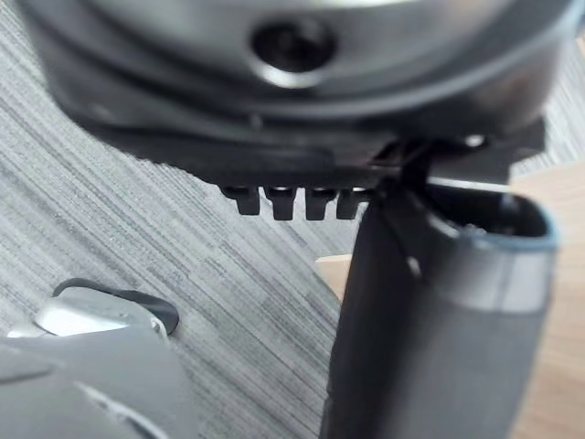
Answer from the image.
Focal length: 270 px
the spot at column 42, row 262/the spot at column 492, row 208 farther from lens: spot at column 42, row 262
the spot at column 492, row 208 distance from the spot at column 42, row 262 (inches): 23.4
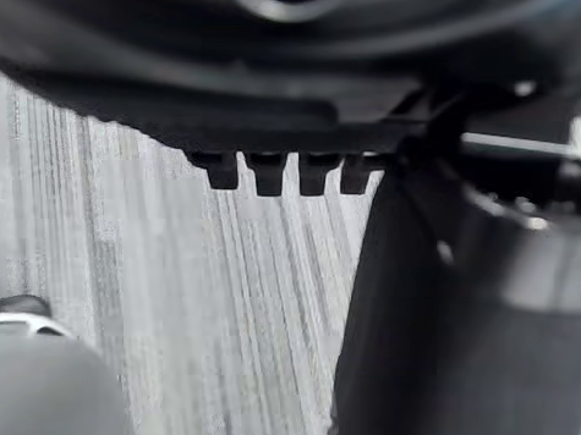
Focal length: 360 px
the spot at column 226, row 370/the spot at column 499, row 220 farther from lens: spot at column 226, row 370
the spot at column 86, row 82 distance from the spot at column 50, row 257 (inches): 20.7
